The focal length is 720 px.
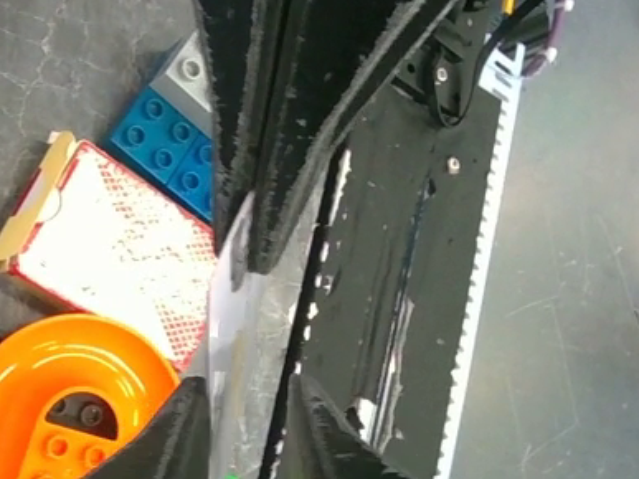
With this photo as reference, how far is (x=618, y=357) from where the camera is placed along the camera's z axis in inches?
21.62

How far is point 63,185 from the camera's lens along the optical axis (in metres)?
0.289

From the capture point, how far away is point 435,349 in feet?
1.428

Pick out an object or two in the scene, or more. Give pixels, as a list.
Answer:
- credit card (236, 298)

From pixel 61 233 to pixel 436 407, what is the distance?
0.249 metres

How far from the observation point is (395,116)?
17.18 inches

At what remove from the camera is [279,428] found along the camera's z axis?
36.4 centimetres

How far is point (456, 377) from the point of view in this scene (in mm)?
443

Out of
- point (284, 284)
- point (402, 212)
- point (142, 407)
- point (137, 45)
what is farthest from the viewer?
point (402, 212)

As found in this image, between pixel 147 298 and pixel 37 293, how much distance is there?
4.7 cm

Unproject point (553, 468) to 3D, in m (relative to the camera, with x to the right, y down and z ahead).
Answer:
(0.159, 0.157, 0.491)

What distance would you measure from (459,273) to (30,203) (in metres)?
0.270

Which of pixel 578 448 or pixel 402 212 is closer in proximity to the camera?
pixel 402 212

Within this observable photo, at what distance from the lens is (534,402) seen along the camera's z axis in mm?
487

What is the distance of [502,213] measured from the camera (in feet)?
1.594

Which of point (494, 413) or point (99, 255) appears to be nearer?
point (99, 255)

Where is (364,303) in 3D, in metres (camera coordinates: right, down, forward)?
(0.024, 0.036, 0.406)

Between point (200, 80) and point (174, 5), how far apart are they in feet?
0.208
